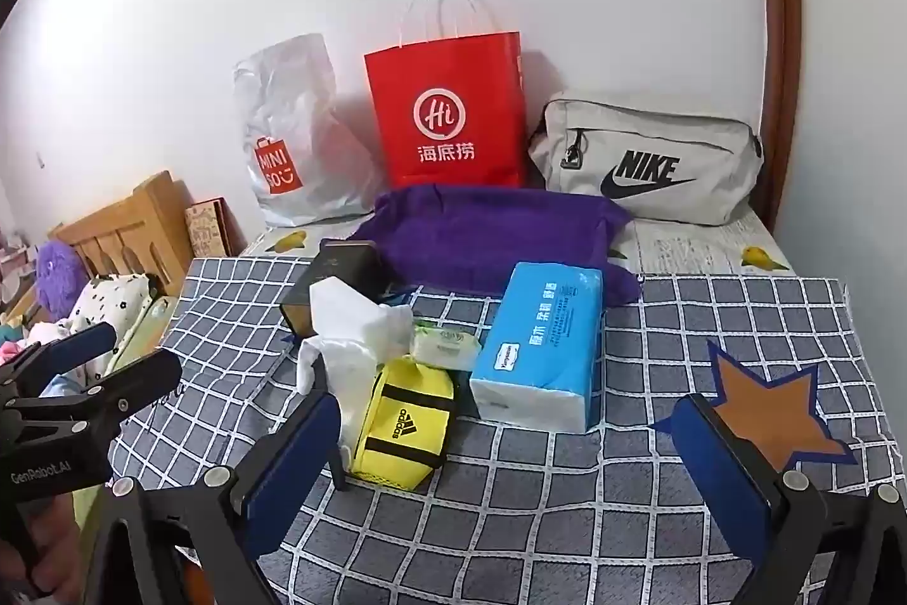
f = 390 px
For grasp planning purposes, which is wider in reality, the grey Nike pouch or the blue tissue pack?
the grey Nike pouch
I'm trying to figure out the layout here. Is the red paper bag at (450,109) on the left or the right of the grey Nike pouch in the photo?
left
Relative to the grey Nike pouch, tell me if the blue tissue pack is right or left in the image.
left
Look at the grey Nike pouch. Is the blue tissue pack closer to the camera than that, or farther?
closer
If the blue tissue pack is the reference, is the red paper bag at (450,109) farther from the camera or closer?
farther
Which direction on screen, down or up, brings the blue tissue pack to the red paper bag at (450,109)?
up
